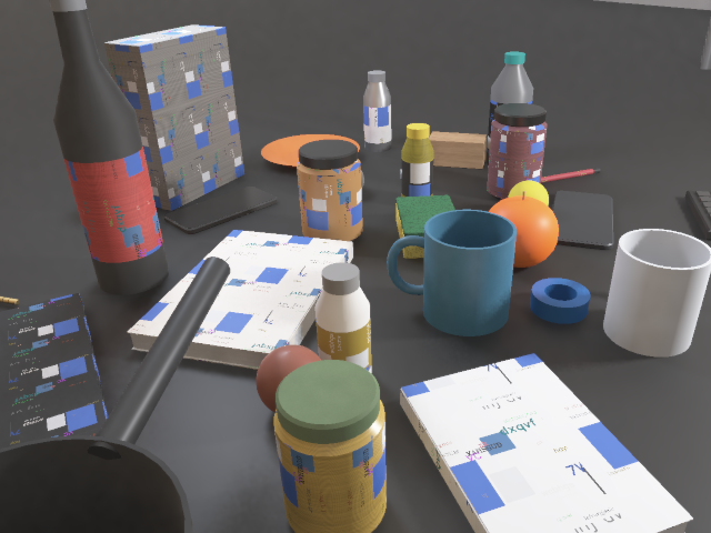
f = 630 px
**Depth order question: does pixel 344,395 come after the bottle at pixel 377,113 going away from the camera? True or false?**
False.

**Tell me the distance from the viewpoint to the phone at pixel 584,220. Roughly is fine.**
Roughly 79 centimeters.

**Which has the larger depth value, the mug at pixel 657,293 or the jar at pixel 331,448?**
It's the mug.

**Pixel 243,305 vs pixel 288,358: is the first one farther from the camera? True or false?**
True.

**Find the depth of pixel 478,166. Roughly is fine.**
The depth is 98 centimeters.

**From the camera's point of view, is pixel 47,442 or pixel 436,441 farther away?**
Probably pixel 436,441.

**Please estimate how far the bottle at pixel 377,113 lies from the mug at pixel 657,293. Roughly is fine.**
62 centimeters or so.

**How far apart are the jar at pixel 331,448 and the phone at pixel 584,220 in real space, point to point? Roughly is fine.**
It's about 55 centimeters.

